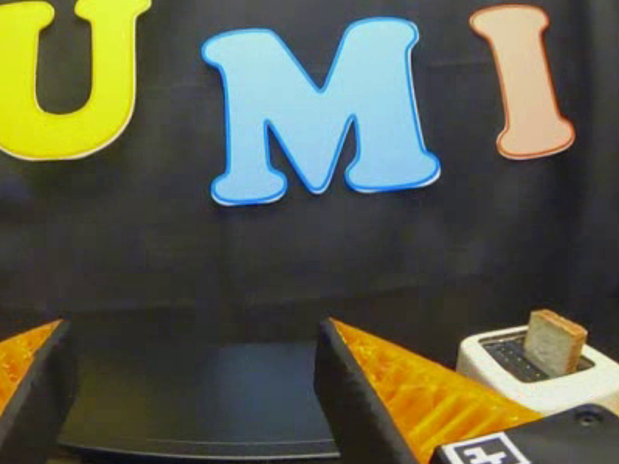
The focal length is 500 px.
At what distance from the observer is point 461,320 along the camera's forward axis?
29.10 inches

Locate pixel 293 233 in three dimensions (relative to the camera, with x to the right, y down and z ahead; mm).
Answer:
(-21, 3, 694)

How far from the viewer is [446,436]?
9.8 cm

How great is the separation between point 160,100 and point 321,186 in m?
0.268

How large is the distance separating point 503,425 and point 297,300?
1.997 ft

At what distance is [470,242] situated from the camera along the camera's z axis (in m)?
0.729

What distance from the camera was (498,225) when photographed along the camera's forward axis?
0.733 meters

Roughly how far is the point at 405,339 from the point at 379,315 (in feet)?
0.208

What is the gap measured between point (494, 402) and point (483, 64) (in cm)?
72.0

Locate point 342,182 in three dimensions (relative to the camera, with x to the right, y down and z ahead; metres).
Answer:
(0.046, -0.078, 0.696)

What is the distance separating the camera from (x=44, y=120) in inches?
24.99

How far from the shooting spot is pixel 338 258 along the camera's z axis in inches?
27.77

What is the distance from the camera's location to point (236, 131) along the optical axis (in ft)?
2.206

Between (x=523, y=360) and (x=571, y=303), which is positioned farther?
(x=571, y=303)

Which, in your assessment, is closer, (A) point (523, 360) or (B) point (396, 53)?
(A) point (523, 360)

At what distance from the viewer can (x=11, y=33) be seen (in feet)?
2.019

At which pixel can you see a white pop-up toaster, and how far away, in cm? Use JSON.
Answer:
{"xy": [542, 370], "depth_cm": 44.2}
